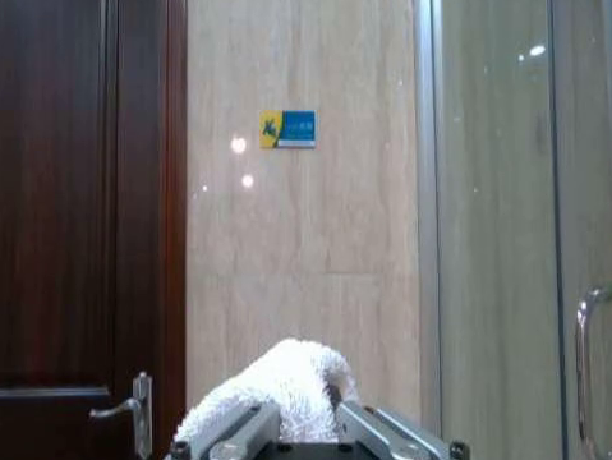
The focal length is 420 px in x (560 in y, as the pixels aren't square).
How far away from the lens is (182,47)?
0.884 m

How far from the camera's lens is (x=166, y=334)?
2.719 ft

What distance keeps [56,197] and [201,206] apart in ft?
1.196

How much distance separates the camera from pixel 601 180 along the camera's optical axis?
1.654 ft

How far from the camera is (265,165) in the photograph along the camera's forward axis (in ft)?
2.943

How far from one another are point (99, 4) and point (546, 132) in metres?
0.965

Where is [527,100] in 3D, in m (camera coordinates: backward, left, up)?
(-0.627, -0.320, 0.141)

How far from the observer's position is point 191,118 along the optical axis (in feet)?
2.924

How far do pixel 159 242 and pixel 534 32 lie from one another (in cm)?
71.0

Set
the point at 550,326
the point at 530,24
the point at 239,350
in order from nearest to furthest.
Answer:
the point at 550,326 → the point at 530,24 → the point at 239,350

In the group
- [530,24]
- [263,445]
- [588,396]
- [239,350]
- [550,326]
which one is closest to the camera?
[263,445]

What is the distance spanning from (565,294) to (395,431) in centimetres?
47.6

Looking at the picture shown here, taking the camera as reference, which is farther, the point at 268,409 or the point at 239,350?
the point at 239,350

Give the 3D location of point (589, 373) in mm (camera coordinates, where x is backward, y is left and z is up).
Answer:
(-482, -323, -124)

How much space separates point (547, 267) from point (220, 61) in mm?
687

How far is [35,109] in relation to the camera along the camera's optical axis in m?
0.950

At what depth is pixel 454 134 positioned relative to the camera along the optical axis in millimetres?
902

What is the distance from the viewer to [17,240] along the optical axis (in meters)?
0.923

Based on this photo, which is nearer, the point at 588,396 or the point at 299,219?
the point at 588,396

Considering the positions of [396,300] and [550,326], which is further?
[396,300]

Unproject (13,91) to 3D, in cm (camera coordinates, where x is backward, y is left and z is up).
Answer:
(-94.7, 68.7, 24.4)

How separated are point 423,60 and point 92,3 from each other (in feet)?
2.556

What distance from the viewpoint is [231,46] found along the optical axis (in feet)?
2.996
